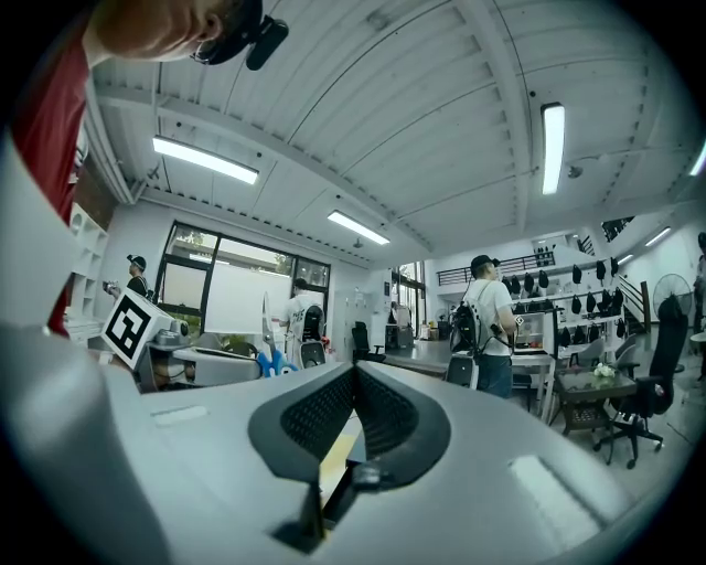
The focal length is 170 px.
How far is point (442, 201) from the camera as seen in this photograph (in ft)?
6.723

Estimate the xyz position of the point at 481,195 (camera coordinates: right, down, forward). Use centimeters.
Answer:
(171.6, -113.7, 181.4)

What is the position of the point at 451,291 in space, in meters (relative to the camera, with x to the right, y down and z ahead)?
(3.069, 0.412, 4.893)

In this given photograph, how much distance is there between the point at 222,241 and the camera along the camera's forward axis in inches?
100.66

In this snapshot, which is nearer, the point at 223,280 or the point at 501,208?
the point at 501,208

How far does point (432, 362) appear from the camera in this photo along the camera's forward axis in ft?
9.707

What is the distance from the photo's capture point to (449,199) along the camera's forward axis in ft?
6.488

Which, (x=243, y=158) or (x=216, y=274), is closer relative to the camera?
(x=243, y=158)

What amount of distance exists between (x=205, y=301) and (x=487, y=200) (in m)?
4.673

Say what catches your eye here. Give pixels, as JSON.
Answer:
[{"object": "scissors", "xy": [273, 360]}]

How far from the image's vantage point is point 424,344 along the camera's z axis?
4764mm

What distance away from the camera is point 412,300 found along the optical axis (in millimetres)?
5599

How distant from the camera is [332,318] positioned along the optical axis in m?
3.598

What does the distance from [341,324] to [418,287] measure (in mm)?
3300

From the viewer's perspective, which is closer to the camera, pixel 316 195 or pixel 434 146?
pixel 434 146

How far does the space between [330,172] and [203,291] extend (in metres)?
2.764

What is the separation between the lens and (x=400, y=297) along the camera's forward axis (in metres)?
5.372

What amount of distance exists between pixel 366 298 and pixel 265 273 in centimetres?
227.8
